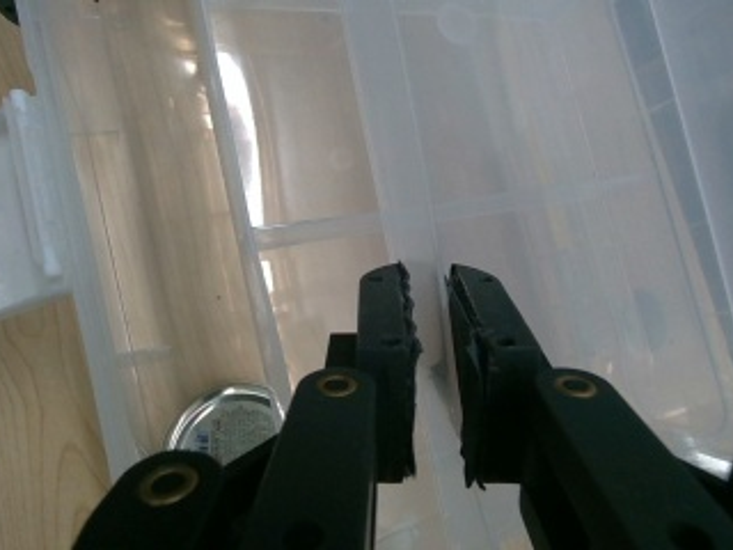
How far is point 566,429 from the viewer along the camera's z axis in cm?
6.1

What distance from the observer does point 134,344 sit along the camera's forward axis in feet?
0.815

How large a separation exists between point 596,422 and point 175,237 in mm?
244

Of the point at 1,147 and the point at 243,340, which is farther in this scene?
the point at 243,340

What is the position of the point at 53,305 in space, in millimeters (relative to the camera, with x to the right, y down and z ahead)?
(-148, 15, 240)

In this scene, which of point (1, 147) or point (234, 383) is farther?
point (234, 383)

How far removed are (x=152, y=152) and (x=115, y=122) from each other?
23 millimetres

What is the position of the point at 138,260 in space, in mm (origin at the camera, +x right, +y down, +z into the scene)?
(-116, -8, 257)

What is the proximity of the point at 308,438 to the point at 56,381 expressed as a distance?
223mm

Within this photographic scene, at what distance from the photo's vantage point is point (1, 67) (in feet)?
0.821

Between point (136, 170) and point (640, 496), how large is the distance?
0.892ft

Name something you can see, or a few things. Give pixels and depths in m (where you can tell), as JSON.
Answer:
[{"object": "round tin", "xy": [230, 422], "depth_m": 0.233}, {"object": "thin clear divider", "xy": [402, 150]}]

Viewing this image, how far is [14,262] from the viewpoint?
7.16 inches

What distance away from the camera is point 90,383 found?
239 millimetres

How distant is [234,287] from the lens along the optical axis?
0.270m

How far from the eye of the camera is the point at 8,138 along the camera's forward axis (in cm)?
18.0

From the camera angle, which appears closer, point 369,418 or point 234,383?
point 369,418

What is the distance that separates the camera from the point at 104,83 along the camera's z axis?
0.266 meters
